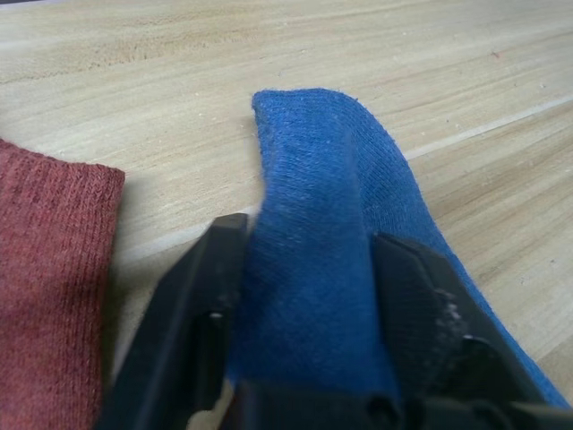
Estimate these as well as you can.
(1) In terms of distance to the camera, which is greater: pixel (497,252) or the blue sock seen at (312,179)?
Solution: Pixel (497,252)
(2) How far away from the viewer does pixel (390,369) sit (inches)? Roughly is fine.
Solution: 3 inches
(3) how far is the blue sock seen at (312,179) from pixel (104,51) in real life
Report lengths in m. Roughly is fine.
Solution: 0.12 metres
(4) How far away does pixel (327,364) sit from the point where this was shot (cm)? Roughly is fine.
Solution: 8 centimetres
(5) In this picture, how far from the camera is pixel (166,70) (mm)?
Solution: 158 millimetres
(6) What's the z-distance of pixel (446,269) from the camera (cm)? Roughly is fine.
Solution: 8 centimetres
